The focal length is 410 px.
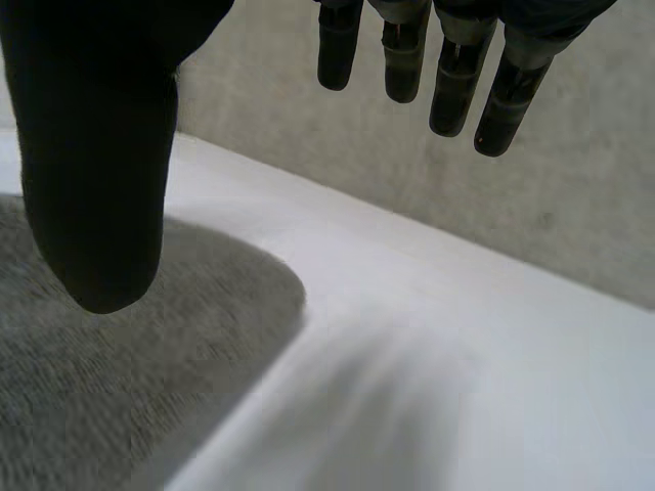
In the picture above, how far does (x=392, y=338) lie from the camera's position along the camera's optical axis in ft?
1.203

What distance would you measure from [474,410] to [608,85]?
1.529ft

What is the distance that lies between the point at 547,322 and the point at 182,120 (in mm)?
819

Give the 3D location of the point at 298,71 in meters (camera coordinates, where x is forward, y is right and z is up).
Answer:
(0.737, -0.047, 0.314)

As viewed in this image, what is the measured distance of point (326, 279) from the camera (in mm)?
436

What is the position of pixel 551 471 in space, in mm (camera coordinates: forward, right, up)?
(275, 157, -158)

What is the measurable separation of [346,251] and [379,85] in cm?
31.8

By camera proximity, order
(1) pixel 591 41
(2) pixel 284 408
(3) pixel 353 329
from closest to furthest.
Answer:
(2) pixel 284 408 → (3) pixel 353 329 → (1) pixel 591 41

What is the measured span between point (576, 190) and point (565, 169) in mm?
34

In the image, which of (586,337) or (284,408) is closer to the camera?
(284,408)

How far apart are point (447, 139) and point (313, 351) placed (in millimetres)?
440

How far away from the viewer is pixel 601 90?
52.1 centimetres

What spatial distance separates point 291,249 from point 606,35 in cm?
48.1

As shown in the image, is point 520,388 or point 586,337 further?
point 586,337

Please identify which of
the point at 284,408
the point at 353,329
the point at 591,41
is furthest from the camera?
the point at 591,41

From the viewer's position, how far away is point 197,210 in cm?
52.0

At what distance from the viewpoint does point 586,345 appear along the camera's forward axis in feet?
1.409

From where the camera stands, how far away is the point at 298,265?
1.478 feet

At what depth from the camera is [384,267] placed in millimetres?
493

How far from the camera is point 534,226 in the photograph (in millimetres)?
595

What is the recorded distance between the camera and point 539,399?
1.100 feet

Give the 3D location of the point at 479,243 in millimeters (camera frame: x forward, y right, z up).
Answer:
(636, 246, -3)

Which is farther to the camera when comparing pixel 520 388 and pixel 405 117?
pixel 405 117
